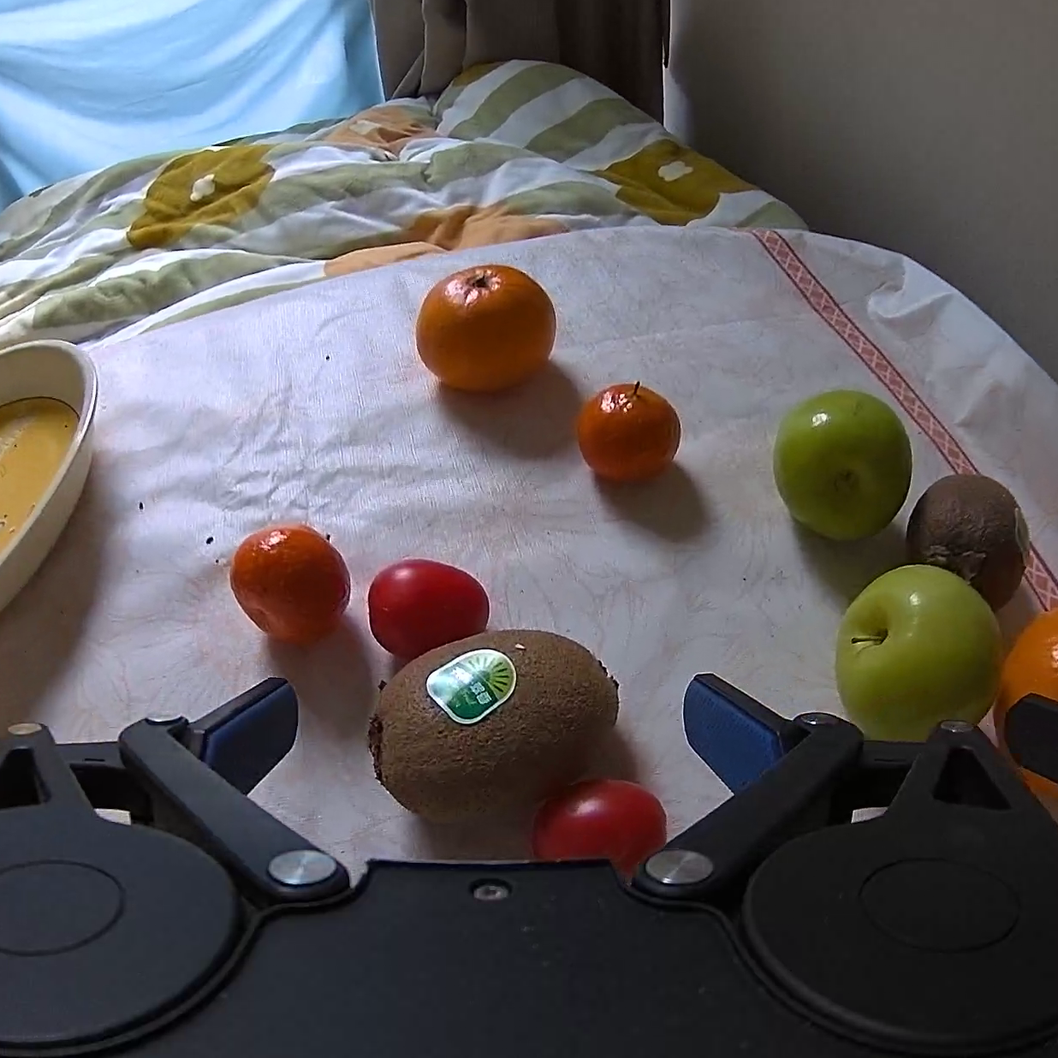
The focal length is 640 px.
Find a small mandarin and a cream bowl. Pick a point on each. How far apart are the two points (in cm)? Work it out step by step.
Small mandarin: at (627, 431), depth ≈ 21.8 cm
Cream bowl: at (82, 425), depth ≈ 22.3 cm
Gap across the image ≈ 21.7 cm
Depth gap = 22.3 - 21.8 = 0.5 cm
Total distance = √(gap across the image² + depth gap²) = √(21.7² + 0.5²) = 21.7 cm
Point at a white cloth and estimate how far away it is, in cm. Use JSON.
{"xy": [330, 425], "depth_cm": 26.2}
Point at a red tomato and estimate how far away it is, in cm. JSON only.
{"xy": [600, 819], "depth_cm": 14.1}
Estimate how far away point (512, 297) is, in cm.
24.4
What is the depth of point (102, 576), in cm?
22.0
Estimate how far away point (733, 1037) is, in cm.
3.8
